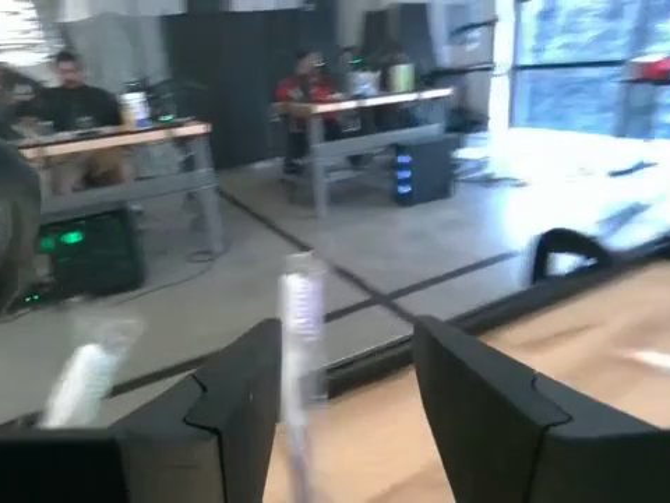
Pixel (358, 242) sits 3.09m from the camera.
Relative to the camera, pixel (663, 147) sits at a depth of 3.89m.
In the comparison between pixel (131, 291) and pixel (109, 407), the closer to the camera is pixel (109, 407).
The photo places pixel (186, 130) at a depth of 2.62m.
Between pixel (186, 130) and pixel (589, 109), the distance is 3.91m.
The distance from pixel (131, 291) to pixel (663, 147) is 4.29m.
Between pixel (358, 242) and pixel (109, 407), the distance is 1.86m.
